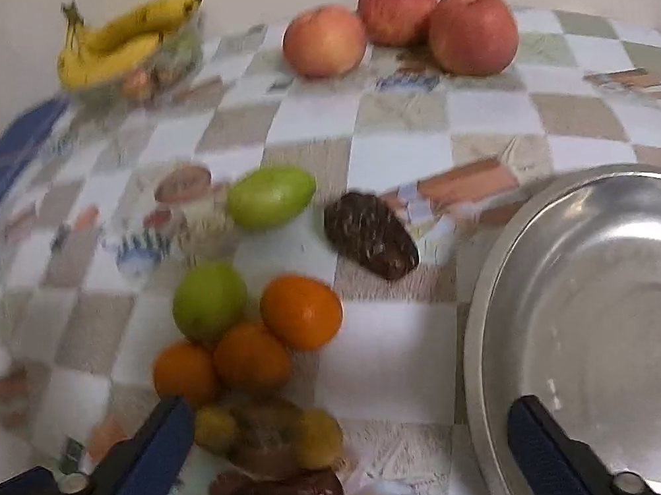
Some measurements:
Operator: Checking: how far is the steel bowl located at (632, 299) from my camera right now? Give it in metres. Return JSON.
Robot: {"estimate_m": 0.179}
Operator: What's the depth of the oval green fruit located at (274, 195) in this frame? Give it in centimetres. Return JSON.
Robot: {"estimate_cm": 21.9}
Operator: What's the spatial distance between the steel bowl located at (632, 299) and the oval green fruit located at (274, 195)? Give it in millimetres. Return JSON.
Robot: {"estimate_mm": 207}
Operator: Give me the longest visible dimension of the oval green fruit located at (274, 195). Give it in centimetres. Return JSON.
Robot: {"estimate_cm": 5.2}
